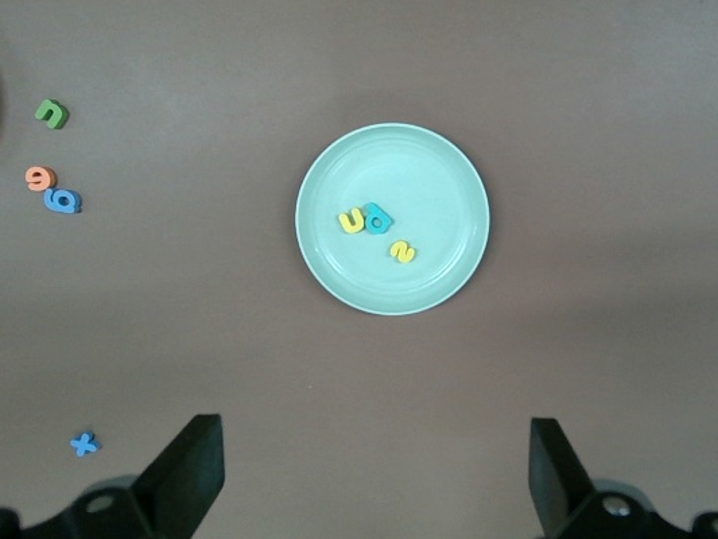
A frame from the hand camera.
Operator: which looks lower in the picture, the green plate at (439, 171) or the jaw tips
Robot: The jaw tips.
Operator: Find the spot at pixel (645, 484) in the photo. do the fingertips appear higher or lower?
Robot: Higher.
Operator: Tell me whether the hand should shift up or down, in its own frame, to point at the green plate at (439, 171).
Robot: Up.
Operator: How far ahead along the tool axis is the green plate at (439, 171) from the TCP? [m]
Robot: 0.388 m.
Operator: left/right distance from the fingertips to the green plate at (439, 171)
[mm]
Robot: 39 mm right.
